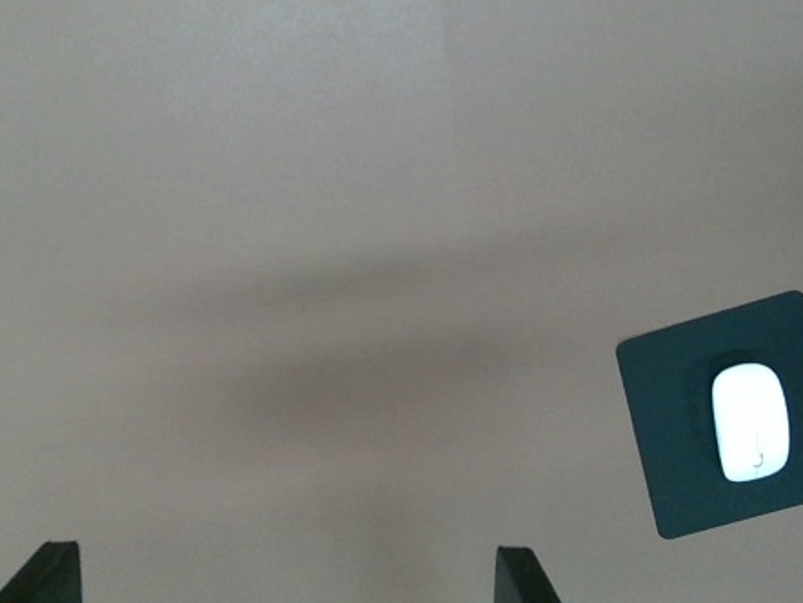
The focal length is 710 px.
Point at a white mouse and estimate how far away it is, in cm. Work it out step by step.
Location: (751, 413)
Endpoints: (716, 426), (787, 416)
Span in the image = √((787 - 716)² + (426 - 416)²) = 72 px
Actual span ≈ 5.9 cm
Distance from the camera = focal length · actual span / span in the image = 710 · 5.9 / 72 = 58.2 cm
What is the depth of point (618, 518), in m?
0.646
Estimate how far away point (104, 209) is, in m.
0.584
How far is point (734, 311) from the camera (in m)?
0.589
